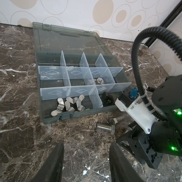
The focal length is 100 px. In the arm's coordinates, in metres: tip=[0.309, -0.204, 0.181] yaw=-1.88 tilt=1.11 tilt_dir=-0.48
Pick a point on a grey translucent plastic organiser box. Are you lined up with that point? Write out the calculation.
Grey translucent plastic organiser box: pixel (50, 120)
Spot straight below the gripper: (61, 159)
Gap right in the image ≈ -0.037 m
Gap up in the image ≈ 0.062 m
Image right, in the arm's axes = (cos(yaw), sin(yaw)) = (cos(-1.88), sin(-1.88)) = (-0.304, -0.953)
Image up, in the arm's axes = (-sin(yaw), cos(yaw)) = (0.953, -0.304)
Move = gap right * image right + gap up * image up = -0.037 * (-0.304, -0.953) + 0.062 * (0.953, -0.304) = (0.070, 0.016) m
Goal = tip + move = (0.309, -0.204) + (0.070, 0.016) = (0.379, -0.188) m
Length of the move = sqrt(0.070^2 + 0.016^2) = 0.072 m
Lined up (within 0.02 m)? 0.072 >= 0.02, so no
